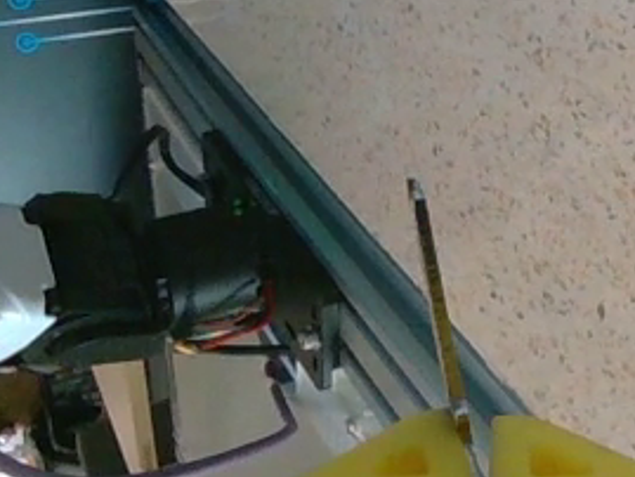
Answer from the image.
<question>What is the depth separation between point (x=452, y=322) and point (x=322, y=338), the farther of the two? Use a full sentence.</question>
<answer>In this image, point (x=322, y=338) is behind point (x=452, y=322) by roughly 13.0 cm.</answer>
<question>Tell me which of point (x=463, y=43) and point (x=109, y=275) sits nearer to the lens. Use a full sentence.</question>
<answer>Of the two, point (x=463, y=43) and point (x=109, y=275), the one nearest the camera is point (x=463, y=43).</answer>
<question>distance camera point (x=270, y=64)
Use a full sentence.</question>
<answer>From the viewpoint of this photo, point (x=270, y=64) is 50.4 cm away.</answer>
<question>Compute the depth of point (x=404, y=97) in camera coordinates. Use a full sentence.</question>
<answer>The depth of point (x=404, y=97) is 35.9 cm.</answer>
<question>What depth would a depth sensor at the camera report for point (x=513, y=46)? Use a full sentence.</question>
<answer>By my estimate, point (x=513, y=46) is 27.9 cm from the camera.</answer>
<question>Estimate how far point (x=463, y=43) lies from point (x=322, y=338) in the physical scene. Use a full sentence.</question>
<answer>Point (x=463, y=43) lies at a distance from point (x=322, y=338) of about 22.8 cm.</answer>
